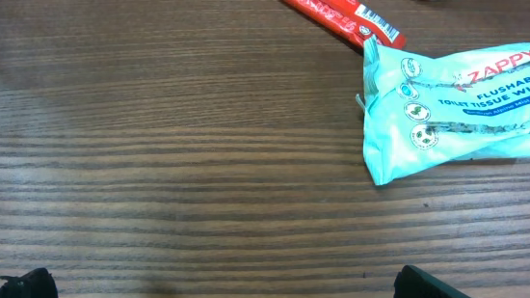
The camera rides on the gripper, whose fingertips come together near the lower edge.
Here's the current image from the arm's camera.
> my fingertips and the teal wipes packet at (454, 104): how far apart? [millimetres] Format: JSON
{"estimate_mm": 165}
